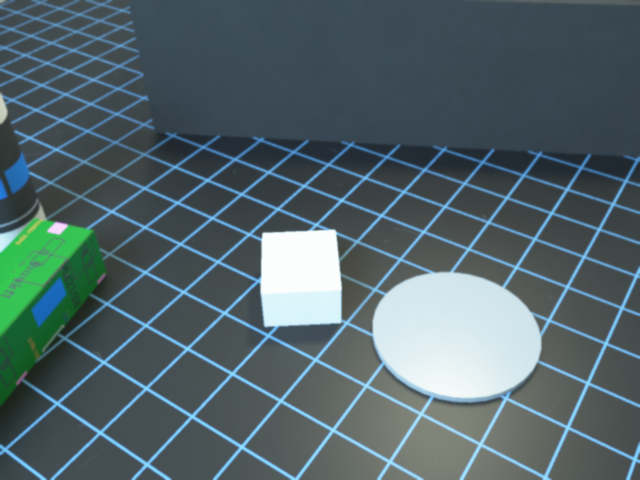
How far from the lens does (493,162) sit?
532mm

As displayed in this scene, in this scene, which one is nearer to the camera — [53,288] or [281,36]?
[53,288]

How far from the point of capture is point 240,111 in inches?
21.71

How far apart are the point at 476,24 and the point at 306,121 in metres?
0.150

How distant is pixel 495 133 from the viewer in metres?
0.536

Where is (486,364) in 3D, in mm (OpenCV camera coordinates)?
(92, 69, 377)

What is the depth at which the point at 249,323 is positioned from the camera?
40.9cm

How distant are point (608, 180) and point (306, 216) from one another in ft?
0.752

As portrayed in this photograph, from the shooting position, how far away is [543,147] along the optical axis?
21.23 inches

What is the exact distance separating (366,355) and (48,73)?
458mm

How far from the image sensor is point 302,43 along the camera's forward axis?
1.663ft

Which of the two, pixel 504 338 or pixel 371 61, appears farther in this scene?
pixel 371 61

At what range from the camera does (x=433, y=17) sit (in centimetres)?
48.2

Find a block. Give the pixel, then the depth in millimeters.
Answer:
(300, 278), 397 millimeters

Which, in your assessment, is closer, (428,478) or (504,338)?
(428,478)

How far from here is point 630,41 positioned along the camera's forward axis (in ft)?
1.562

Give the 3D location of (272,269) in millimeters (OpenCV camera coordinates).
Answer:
(-28, 17, 404)

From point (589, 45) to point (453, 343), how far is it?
245mm
